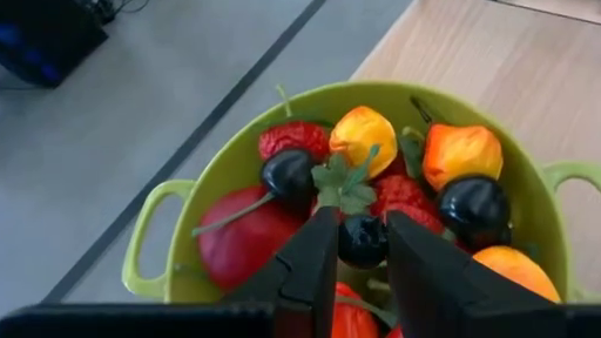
Prompt: Please tell me whether the surface at <598, 121> or the surface at <250, 108> is farther from the camera. Answer in JSON.
Response: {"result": "surface at <250, 108>"}

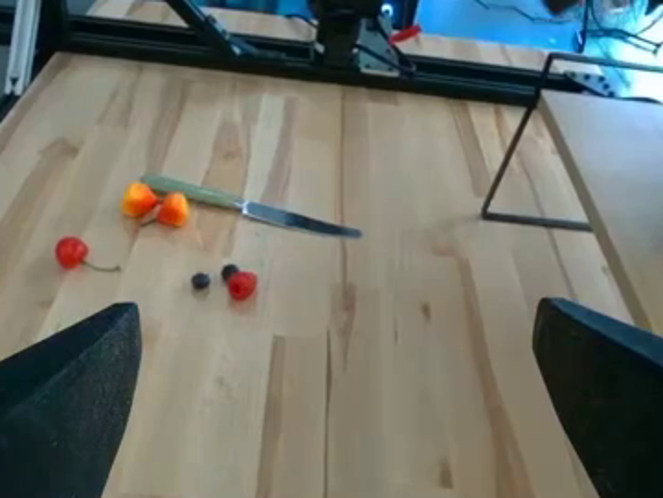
Prompt: Please tell me whether the surface at <399, 160> or the surface at <619, 315> is farther from the camera. Answer in JSON.
Response: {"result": "surface at <399, 160>"}

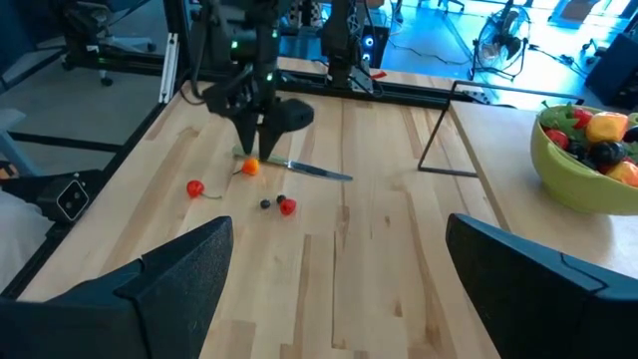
Prompt: Please tell me whether the surface at <486, 31> or the surface at <582, 257> is farther from the camera. Answer in JSON.
Response: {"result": "surface at <486, 31>"}

